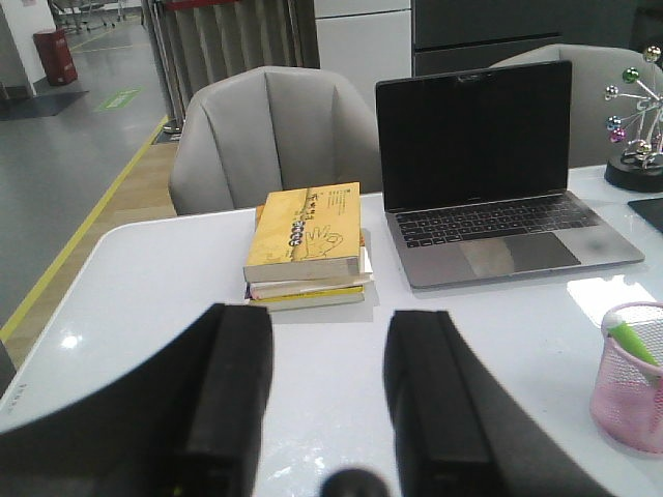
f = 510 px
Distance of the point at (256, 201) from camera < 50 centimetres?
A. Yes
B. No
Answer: B
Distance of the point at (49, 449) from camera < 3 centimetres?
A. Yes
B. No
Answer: B
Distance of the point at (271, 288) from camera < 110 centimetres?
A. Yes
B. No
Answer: A
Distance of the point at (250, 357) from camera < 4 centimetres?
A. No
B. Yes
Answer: A
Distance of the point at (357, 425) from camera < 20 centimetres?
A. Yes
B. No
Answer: B
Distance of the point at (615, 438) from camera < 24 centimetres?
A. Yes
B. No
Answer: B
